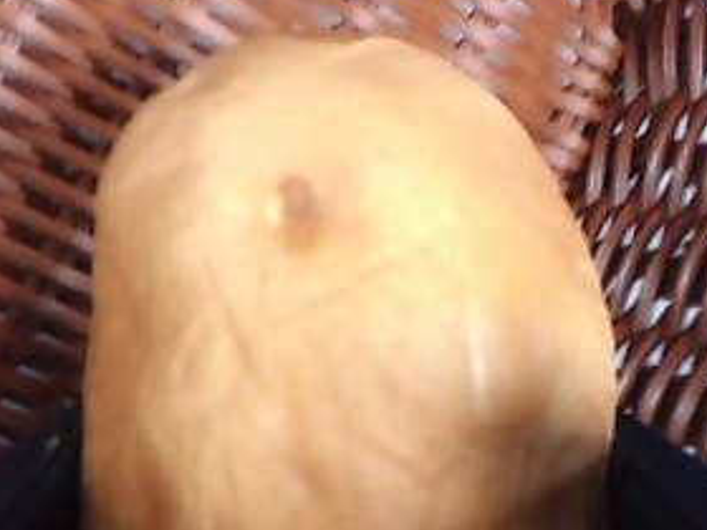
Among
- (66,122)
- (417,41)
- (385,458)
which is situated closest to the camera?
(385,458)

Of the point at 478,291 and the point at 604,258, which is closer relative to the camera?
the point at 478,291

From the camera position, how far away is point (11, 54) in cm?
18.2

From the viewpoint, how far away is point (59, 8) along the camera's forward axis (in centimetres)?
18.4

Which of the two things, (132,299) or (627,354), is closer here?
(132,299)

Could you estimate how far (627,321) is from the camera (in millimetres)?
207

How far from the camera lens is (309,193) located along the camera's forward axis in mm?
102

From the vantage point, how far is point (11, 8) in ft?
0.594

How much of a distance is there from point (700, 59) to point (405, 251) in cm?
12.8

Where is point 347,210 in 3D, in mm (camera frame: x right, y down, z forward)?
(-1, -5, 101)

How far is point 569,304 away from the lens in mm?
109

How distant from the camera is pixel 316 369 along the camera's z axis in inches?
3.88

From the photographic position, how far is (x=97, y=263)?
0.370 feet

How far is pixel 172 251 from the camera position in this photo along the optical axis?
0.336 ft

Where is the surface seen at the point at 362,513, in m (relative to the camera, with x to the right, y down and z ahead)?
(0.001, 0.021, 0.099)

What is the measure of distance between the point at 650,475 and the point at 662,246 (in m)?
0.101

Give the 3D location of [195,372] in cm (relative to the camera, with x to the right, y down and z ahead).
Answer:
(-1.4, 0.9, 10.0)

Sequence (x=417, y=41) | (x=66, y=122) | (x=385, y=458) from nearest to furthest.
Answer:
(x=385, y=458) → (x=66, y=122) → (x=417, y=41)

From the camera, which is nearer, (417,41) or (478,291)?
(478,291)

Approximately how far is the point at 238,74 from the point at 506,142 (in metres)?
0.027

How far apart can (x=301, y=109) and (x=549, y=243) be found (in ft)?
0.089

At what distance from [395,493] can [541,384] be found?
0.017 meters

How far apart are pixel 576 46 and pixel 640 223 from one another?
0.039 m
